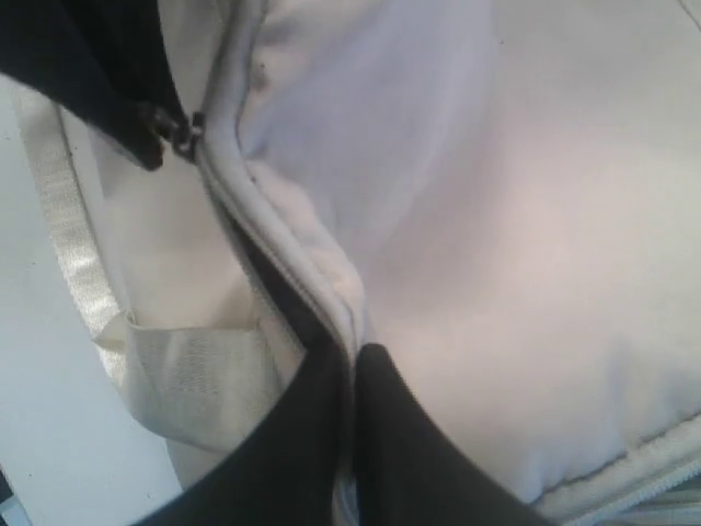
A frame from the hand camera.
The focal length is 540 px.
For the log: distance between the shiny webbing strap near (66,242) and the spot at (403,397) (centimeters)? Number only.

23.8

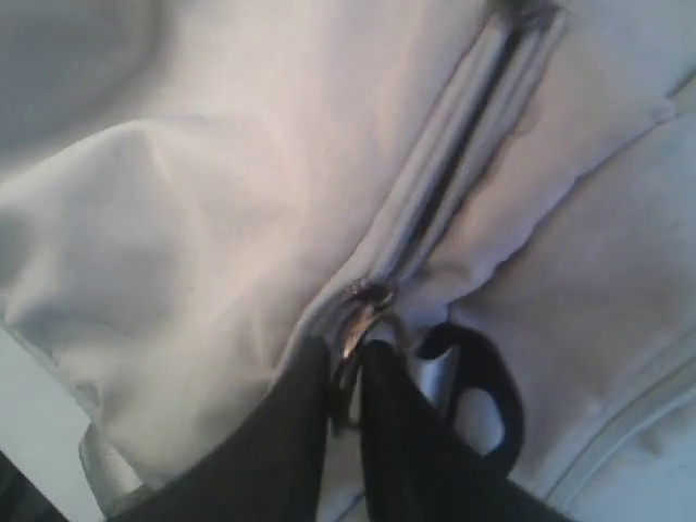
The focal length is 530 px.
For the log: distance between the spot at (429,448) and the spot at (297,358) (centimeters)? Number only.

3.7

